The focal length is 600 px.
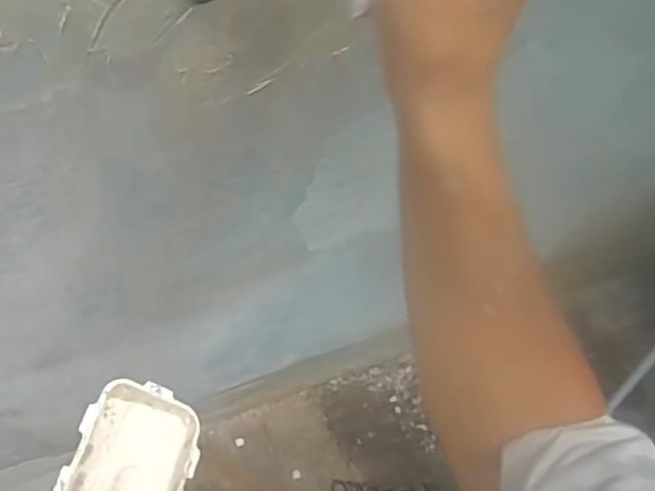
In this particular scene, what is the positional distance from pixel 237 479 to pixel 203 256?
3.265 feet

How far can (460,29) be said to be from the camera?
239 millimetres

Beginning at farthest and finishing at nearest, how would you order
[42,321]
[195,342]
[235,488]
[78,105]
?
[235,488] > [195,342] > [42,321] > [78,105]

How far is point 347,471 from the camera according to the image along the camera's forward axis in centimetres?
147.6

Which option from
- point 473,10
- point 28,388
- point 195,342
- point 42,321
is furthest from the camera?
point 195,342

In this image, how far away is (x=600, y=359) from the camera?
1.68m

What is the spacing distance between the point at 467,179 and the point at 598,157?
1.22m

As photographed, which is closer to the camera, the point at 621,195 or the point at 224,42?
the point at 224,42

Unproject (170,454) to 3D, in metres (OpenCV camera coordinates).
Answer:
(-0.144, 0.185, 0.547)

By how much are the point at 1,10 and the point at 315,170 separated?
0.33m

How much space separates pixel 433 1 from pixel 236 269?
49.0 cm

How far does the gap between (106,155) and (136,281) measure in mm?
235

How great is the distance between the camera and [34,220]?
0.41 m

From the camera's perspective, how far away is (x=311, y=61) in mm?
395

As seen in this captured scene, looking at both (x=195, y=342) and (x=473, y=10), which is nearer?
(x=473, y=10)

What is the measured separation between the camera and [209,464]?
4.756ft

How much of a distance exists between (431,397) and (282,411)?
3.777ft

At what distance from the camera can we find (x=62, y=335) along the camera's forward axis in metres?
0.64

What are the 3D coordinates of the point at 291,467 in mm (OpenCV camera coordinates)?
(-99, 506, 1475)

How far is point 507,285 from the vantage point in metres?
0.33

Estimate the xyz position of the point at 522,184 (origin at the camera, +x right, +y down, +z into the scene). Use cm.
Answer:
(45.4, -15.8, 156.4)

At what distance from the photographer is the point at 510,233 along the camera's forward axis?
0.31 meters
